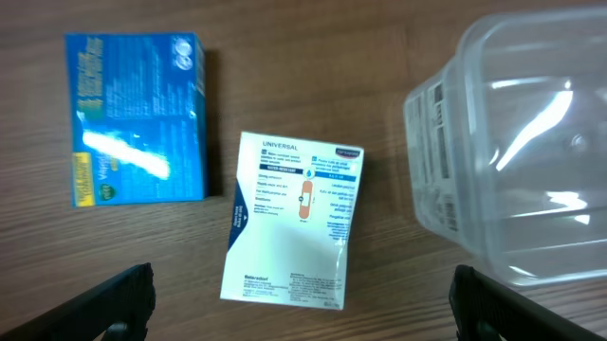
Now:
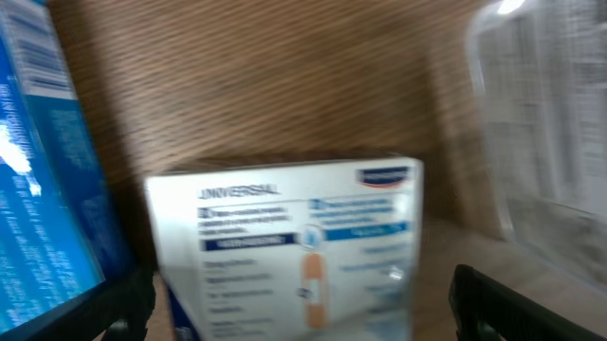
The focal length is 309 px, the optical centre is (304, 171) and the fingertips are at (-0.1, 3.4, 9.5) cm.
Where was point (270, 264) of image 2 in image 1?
[288, 181]
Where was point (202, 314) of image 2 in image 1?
[251, 199]
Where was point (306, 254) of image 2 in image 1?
[306, 180]
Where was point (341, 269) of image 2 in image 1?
[320, 191]
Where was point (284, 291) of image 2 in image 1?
[292, 195]
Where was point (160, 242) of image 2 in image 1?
[240, 160]
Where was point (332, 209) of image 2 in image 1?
[321, 162]
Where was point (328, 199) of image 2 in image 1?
[320, 157]
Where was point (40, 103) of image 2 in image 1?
[198, 94]
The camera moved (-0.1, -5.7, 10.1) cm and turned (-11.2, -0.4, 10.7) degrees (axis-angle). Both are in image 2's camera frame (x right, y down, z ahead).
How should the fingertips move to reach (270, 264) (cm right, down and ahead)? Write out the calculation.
Match in image 1: (288, 181)
Lens distortion: small
Corrected for the turn = (288, 181) rotated by (11.2, 0.4, -10.7) degrees = (286, 123)
Shift in y = 123 - 264 = -141 px
Pixels from centre = 123 - 171 = -48 px
Depth = (focal length * move down - pixels from centre * move ahead) / shift = (309 * (-5.7) - (-48) * 10.1) / (-141) = (-1761.3 - (-484.8)) / (-141) = -1276.5 / (-141) = 9.1 cm
Right of the camera = (x - centre x) * depth / focal length = (270 - 304) * 9.1 / 309 = -1.0 cm
Down from the camera = (y - centre y) * depth / focal length = (264 - 171) * 9.1 / 309 = 2.7 cm
Offset = (right, down, depth) - fingertips = (-1.0, 2.7, 9.1) - (-0.1, 3.4, 9.5) = (-0.9, -0.7, -0.4) cm
If I closed now, would that point be between the fingertips? yes
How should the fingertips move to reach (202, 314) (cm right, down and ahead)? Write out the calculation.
Match in image 1: (251, 199)
Lens distortion: small
Corrected for the turn = (251, 199) rotated by (11.2, 0.4, -10.7) degrees = (254, 148)
Shift in y = 148 - 314 = -166 px
Pixels from centre = 148 - 171 = -23 px
Depth = (focal length * move down - pixels from centre * move ahead) / shift = (309 * (-5.7) - (-23) * 10.1) / (-166) = (-1761.3 - (-232.3)) / (-166) = -1529 / (-166) = 9.2 cm
Right of the camera = (x - centre x) * depth / focal length = (202 - 304) * 9.2 / 309 = -3.0 cm
Down from the camera = (y - centre y) * depth / focal length = (314 - 171) * 9.2 / 309 = 4.3 cm
Offset = (right, down, depth) - fingertips = (-3.0, 4.3, 9.2) - (-0.1, 3.4, 9.5) = (-2.9, 0.9, -0.3) cm
If I closed now, would that point be between the fingertips? maybe
